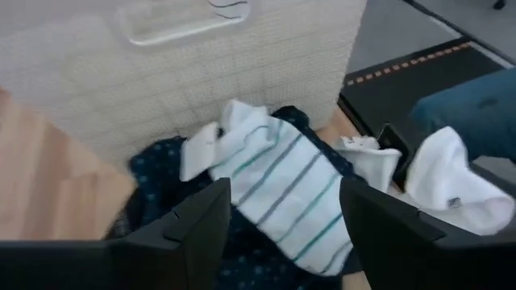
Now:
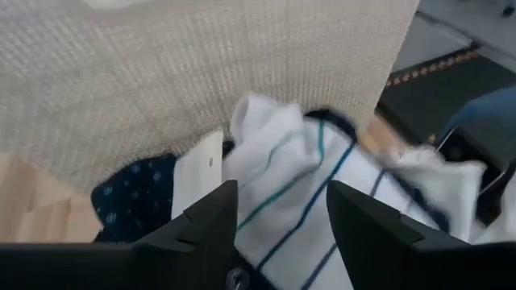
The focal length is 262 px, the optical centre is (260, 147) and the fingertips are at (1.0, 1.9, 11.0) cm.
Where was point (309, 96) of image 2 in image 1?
[281, 96]
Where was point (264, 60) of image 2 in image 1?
[246, 72]
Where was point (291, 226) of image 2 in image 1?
[256, 182]
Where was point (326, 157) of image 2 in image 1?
[280, 142]
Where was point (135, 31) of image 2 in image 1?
[160, 58]
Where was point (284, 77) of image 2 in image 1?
[261, 84]
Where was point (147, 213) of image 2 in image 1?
[165, 177]
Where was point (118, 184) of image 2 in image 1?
[146, 157]
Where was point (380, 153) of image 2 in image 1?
[337, 139]
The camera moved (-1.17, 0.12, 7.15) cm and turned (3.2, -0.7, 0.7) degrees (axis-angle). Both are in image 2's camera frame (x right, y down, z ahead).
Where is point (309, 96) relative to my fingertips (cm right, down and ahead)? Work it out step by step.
Match in image 1: (281, 96)
Lens distortion: small
Corrected for the turn = (281, 96) rotated by (-3.2, 0.7, -0.7) degrees = (283, 111)
Parallax in x = 283 - 309 = -26 px
Pixels from centre = 283 - 260 = 23 px
Depth = (focal length * move right - pixels from centre * move ahead) / parallax = (262 * (-1.17) - 23 * 7.15) / (-26) = (-306.54 - 164.45) / (-26) = -470.99 / (-26) = 18.1 cm
Right of the camera = (x - centre x) * depth / focal length = (309 - 260) * 18.1 / 262 = 3.4 cm
Down from the camera = (y - centre y) * depth / focal length = (96 - 147) * 18.1 / 262 = -3.5 cm
From the fingertips = (right, down, depth) - fingertips = (3.4, -3.5, 18.1) - (1.0, 1.9, 11.0) = (2.4, -5.4, 7.1) cm
If I closed now, would that point be between the fingertips? no
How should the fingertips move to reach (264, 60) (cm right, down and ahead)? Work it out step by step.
Match in image 1: (246, 72)
Lens distortion: small
Corrected for the turn = (246, 72) rotated by (-3.2, 0.7, -0.7) degrees = (249, 88)
Parallax in y = 88 - 60 = 28 px
Pixels from centre = 88 - 147 = -59 px
Depth = (focal length * move down - pixels from centre * move ahead) / parallax = (262 * 0.12 - (-59) * 7.15) / 28 = (31.44 - (-421.85)) / 28 = 453.29 / 28 = 16.2 cm
Right of the camera = (x - centre x) * depth / focal length = (264 - 260) * 16.2 / 262 = 0.2 cm
Down from the camera = (y - centre y) * depth / focal length = (60 - 147) * 16.2 / 262 = -5.4 cm
From the fingertips = (right, down, depth) - fingertips = (0.2, -5.4, 16.2) - (1.0, 1.9, 11.0) = (-0.8, -7.3, 5.2) cm
If I closed now, would that point be between the fingertips? no
